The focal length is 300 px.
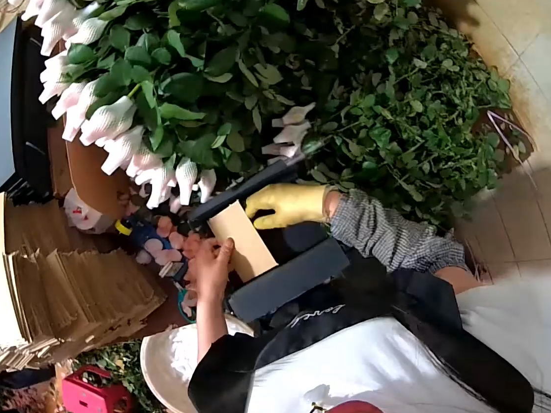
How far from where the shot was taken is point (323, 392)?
23.8cm

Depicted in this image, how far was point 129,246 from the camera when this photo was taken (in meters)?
0.723

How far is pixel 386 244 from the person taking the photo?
440 millimetres

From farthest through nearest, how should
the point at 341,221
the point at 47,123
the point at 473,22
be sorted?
the point at 473,22 → the point at 47,123 → the point at 341,221

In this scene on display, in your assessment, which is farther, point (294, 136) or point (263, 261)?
point (294, 136)

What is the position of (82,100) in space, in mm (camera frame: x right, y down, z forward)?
(-264, -138, 336)

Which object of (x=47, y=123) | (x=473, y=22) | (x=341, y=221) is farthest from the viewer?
(x=473, y=22)

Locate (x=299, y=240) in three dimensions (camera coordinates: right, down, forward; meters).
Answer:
(0.046, 0.067, 0.590)

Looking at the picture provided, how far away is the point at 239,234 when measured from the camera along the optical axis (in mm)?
576

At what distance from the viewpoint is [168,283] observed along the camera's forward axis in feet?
2.393

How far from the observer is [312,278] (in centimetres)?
53.0

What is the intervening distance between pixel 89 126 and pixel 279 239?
1.337ft

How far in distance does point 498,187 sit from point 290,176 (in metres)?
1.126

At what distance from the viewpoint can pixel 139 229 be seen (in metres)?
0.731

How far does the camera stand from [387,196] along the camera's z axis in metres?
0.619

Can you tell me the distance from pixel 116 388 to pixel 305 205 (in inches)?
64.50

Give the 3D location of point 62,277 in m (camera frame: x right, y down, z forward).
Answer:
(-0.365, 0.137, 0.424)

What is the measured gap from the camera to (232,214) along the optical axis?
1.889 feet

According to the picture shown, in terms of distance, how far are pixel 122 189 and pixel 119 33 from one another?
0.462 m

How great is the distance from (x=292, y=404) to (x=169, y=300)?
545 mm

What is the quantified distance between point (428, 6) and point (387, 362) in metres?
1.159
